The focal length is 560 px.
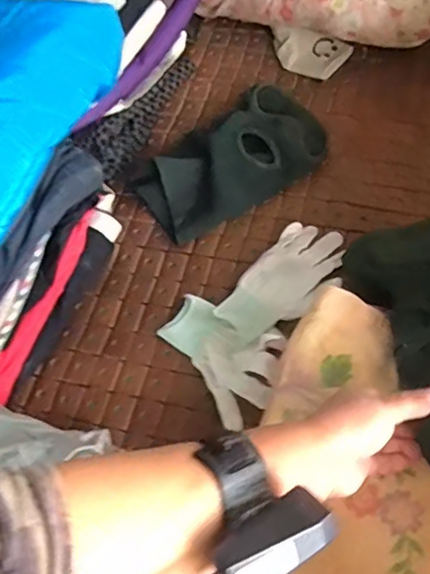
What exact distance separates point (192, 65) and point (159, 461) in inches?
26.51

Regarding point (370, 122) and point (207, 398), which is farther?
point (370, 122)

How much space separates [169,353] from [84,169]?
22.7cm

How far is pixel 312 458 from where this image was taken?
37.1 cm

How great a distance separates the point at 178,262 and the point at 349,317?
0.24 m

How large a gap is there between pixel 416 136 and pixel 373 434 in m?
0.49

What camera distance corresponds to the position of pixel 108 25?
0.58 m

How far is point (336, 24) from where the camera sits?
756 mm

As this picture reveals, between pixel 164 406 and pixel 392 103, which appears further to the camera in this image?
pixel 392 103

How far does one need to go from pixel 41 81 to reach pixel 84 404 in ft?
1.11

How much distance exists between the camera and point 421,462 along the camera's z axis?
481mm

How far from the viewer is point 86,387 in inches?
25.82

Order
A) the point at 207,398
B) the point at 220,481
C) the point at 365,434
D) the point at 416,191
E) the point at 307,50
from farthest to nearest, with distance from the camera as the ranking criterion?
1. the point at 307,50
2. the point at 416,191
3. the point at 207,398
4. the point at 365,434
5. the point at 220,481

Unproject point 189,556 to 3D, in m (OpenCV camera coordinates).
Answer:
(-0.013, 0.150, 0.318)

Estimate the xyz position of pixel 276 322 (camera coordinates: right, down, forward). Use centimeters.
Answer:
(7.3, 4.1, 63.9)

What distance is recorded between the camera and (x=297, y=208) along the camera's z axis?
72.3 centimetres

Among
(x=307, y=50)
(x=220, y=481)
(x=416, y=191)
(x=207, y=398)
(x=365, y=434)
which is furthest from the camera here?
(x=307, y=50)

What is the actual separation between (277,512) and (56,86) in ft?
1.38

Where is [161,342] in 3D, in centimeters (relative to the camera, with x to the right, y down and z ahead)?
(-5.9, 6.4, 66.7)

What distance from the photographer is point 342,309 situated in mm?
563

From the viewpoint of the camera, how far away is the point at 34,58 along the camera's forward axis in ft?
1.77

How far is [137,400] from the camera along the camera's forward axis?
0.64 m
